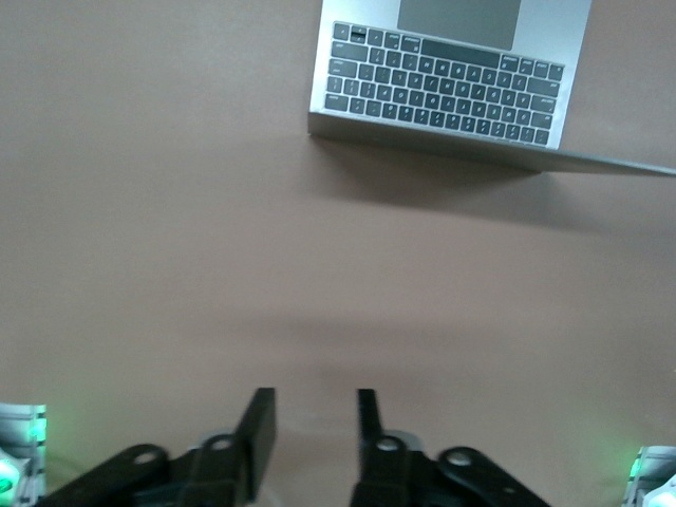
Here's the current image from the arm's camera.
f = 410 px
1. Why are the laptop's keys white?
They aren't white; they're dark grey.
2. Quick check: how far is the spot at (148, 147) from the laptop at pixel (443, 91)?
339 mm
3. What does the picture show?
An open silver laptop sits on a plain brownish surface, with two black gripper fingers and green-lit parts at the bottom of the view.
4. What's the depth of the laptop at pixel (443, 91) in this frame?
467 mm
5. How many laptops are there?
One.
